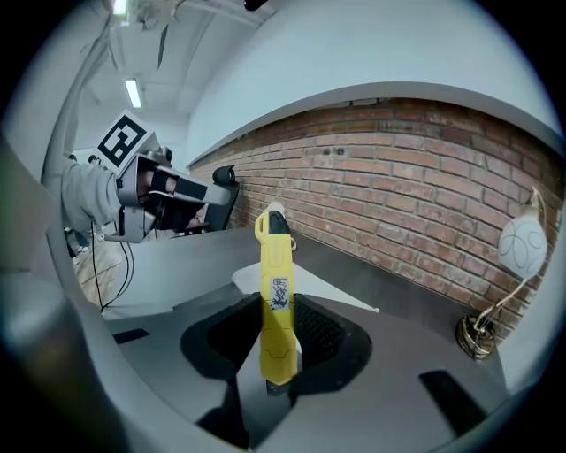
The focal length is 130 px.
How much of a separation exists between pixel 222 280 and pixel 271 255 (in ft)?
0.96

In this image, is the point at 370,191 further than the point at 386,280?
Yes

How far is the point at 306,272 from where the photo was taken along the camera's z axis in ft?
0.96

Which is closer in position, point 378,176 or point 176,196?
point 176,196

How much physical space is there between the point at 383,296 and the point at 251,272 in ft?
1.26

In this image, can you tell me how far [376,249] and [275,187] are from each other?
2.204ft

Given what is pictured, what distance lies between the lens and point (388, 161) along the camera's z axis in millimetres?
393

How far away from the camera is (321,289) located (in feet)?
0.79

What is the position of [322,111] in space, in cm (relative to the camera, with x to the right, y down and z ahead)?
(20.9, -58.8, 53.3)

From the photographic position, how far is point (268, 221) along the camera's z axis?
0.401 feet

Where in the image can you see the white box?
[341, 298]

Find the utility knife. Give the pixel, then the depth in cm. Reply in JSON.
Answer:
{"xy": [274, 293], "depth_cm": 10.1}

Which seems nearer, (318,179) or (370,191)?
(370,191)

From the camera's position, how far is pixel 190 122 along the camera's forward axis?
2.49 meters

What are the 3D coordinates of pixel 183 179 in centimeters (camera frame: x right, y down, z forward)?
(-11.6, -5.8, 13.4)

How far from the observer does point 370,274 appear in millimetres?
418

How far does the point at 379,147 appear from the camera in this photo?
1.325 feet

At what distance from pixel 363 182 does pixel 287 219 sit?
18.09 inches

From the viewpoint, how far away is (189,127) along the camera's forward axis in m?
2.54
